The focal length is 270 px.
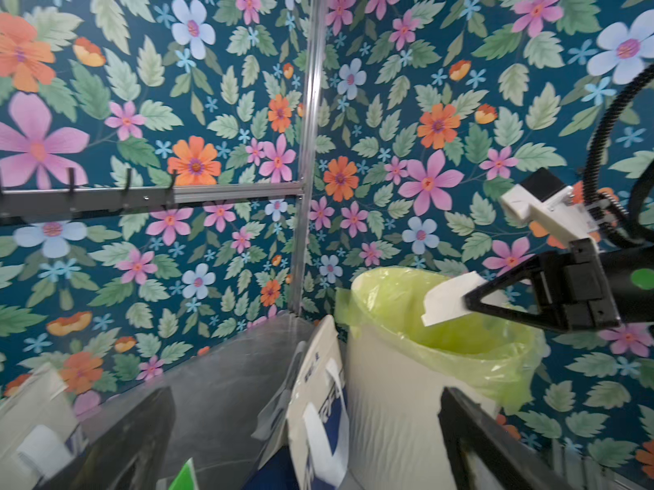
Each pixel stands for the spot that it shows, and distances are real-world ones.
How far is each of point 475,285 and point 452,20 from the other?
1.847ft

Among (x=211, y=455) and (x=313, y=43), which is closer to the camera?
(x=211, y=455)

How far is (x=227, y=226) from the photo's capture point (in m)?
0.679

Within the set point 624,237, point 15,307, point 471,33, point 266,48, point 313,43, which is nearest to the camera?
point 624,237

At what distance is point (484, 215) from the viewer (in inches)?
23.86

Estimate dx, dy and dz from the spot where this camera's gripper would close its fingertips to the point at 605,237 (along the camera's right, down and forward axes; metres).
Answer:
(0.239, -0.057, 0.150)

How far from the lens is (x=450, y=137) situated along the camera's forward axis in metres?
0.618

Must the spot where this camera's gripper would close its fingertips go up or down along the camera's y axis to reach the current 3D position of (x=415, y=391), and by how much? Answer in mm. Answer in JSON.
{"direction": "down", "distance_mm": 129}

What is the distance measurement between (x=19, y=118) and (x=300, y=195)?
59.4 cm

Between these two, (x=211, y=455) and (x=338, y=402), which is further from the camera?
(x=211, y=455)

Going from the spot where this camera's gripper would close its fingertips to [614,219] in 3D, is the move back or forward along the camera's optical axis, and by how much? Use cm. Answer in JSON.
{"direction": "forward", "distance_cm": 14.3}

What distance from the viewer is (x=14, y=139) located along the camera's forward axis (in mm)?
360

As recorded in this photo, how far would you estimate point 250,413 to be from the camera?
56.2 centimetres

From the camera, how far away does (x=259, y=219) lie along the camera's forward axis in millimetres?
758

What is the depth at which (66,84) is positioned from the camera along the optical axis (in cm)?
39.0

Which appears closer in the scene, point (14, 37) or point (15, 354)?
point (14, 37)

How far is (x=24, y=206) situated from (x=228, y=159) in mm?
363

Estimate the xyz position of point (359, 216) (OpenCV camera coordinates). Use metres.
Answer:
(0.088, -0.074, 0.778)

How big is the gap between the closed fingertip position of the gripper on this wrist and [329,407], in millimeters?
350

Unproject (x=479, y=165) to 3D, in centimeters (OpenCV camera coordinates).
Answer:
(31.8, -15.7, 59.6)

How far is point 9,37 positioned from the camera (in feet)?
1.104

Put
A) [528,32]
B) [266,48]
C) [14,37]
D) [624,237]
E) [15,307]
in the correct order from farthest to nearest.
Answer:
[266,48] → [528,32] → [15,307] → [14,37] → [624,237]

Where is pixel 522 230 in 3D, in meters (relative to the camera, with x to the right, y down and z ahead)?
(0.390, -0.026, 0.573)

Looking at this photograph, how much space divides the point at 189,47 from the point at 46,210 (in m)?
0.366

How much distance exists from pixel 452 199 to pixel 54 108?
0.737 meters

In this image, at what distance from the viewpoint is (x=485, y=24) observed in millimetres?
556

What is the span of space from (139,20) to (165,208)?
0.993ft
